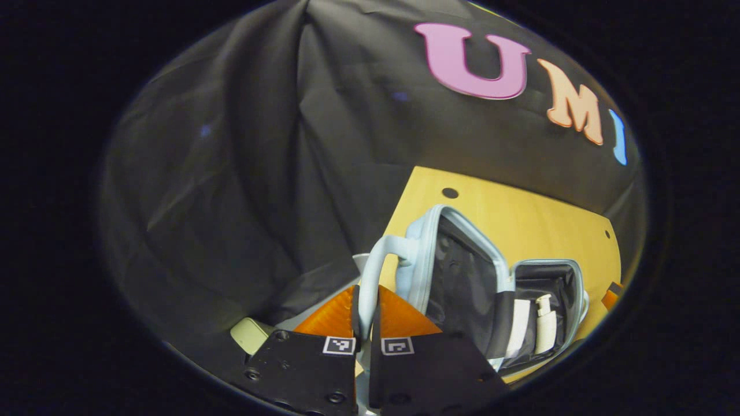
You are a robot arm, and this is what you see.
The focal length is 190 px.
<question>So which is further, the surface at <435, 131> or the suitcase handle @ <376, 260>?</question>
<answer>surface at <435, 131></answer>
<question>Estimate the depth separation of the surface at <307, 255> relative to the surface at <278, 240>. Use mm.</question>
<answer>150</answer>
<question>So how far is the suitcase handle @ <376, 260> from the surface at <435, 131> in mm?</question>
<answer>552</answer>
